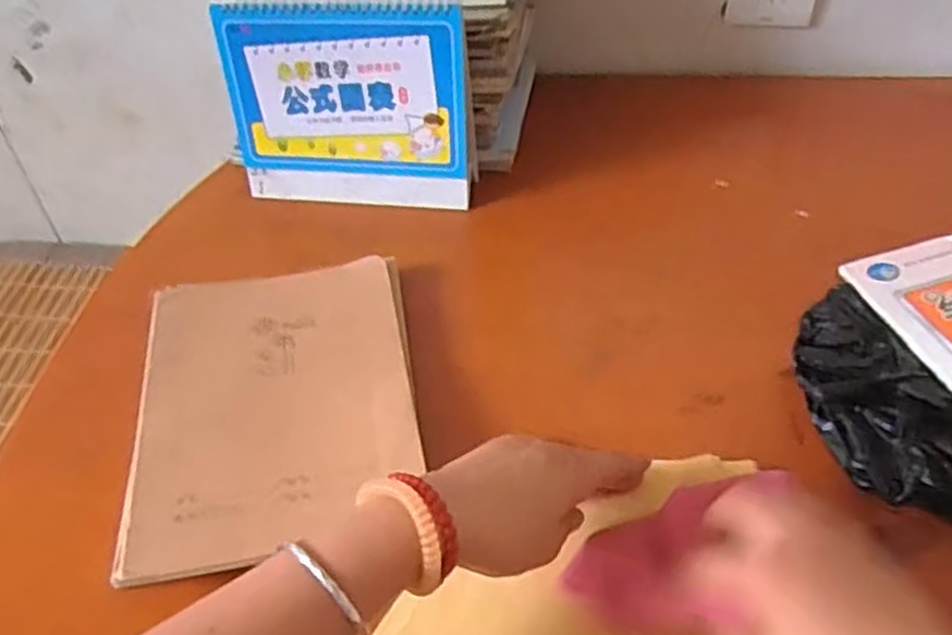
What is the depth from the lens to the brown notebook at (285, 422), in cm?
54.0
